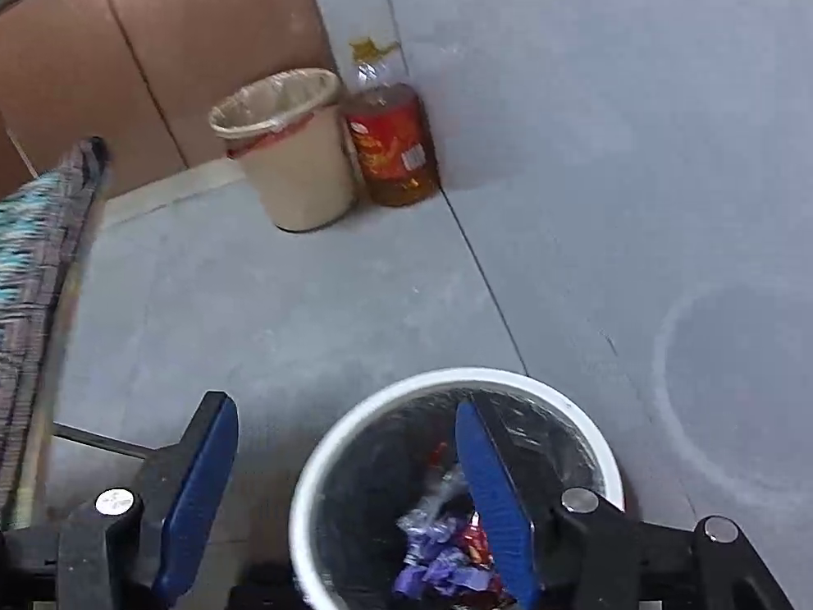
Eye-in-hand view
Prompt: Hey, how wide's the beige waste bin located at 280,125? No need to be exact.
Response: Something like 22 centimetres.

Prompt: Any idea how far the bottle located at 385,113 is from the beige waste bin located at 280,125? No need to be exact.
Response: Around 20 centimetres.

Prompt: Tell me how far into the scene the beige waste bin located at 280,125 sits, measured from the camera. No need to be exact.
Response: 90 centimetres from the camera.

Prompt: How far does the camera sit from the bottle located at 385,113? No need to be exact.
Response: About 94 centimetres from the camera.

